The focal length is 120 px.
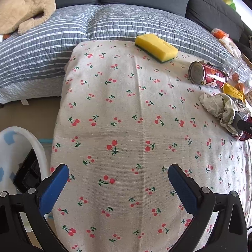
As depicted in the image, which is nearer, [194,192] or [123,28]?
[194,192]

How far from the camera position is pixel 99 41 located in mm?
232

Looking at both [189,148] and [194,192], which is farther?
[189,148]

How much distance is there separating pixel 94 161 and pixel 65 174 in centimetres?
4.5

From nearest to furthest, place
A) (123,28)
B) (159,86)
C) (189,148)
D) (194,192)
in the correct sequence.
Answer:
(194,192), (189,148), (159,86), (123,28)

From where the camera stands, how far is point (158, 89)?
18.8 centimetres

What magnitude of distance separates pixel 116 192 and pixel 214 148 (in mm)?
170

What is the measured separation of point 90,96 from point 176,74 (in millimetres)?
178

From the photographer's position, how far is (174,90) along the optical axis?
0.193m

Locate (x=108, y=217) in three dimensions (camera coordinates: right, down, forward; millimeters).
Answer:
(-19, 102, 103)

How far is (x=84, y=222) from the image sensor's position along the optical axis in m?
0.100

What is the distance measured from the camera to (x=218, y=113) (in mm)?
175

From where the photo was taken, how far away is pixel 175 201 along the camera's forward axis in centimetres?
11.8

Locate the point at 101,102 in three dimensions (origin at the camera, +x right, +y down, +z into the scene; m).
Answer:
(-0.035, -0.034, 0.167)

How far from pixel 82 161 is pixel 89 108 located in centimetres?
7.6

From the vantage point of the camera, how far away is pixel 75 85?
0.174m

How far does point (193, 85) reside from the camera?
0.213 meters
